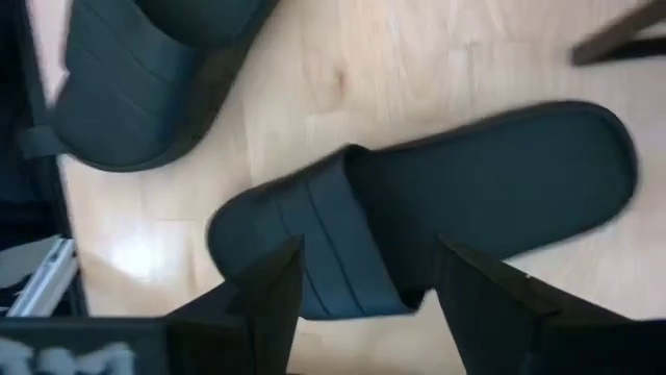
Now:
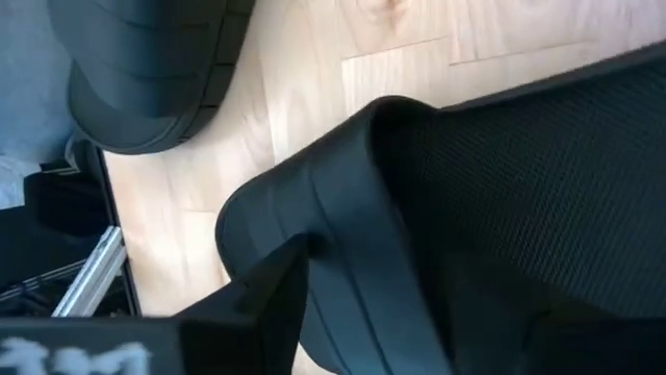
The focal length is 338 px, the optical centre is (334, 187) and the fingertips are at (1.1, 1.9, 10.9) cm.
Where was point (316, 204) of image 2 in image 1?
[314, 211]
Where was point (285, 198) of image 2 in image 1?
[286, 205]
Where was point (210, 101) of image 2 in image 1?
[199, 134]
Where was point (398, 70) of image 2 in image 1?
[344, 124]
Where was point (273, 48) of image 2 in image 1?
[254, 100]
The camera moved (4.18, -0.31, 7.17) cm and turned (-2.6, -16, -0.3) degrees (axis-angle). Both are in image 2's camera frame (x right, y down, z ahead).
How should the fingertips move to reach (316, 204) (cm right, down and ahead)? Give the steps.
Same point in image 1: (314, 211)
Lens distortion: small
With the camera's turn undone = (314, 211) rotated by (2.6, 16, 0.3) degrees = (410, 196)
Parallax in x = 410 − 316 = 94 px
Pixels from centre = 410 − 334 = 76 px
Depth = (focal length × move right − pixels from centre × move ahead) / parallax = (338 × 4.18 − 76 × 7.17) / 94 = (1412.84 − 544.92) / 94 = 867.92 / 94 = 9.2 cm
Right of the camera = (x − centre x) × depth / focal length = (316 − 334) × 9.2 / 338 = -0.5 cm
Down from the camera = (y − centre y) × depth / focal length = (204 − 187) × 9.2 / 338 = 0.5 cm
Offset = (right, down, depth) − fingertips = (-0.5, 0.5, 9.2) − (1.1, 1.9, 10.9) = (-1.6, -1.4, -1.7) cm
Would closing now pinch that exact spot? no
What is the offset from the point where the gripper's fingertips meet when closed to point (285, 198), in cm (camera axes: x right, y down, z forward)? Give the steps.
Same point in image 1: (286, 205)
Lens distortion: small
With the camera's turn undone = (286, 205) rotated by (2.6, 16, 0.3) degrees = (381, 190)
Parallax in x = 381 − 285 = 96 px
Pixels from centre = 381 − 334 = 47 px
Depth = (focal length × move right − pixels from centre × move ahead) / parallax = (338 × 4.18 − 47 × 7.17) / 96 = (1412.84 − 336.99) / 96 = 1075.85 / 96 = 11.2 cm
Right of the camera = (x − centre x) × depth / focal length = (285 − 334) × 11.2 / 338 = -1.6 cm
Down from the camera = (y − centre y) × depth / focal length = (198 − 187) × 11.2 / 338 = 0.4 cm
Offset = (right, down, depth) − fingertips = (-1.6, 0.4, 11.2) − (1.1, 1.9, 10.9) = (-2.7, -1.5, 0.3) cm
Would closing now pinch that exact spot? maybe
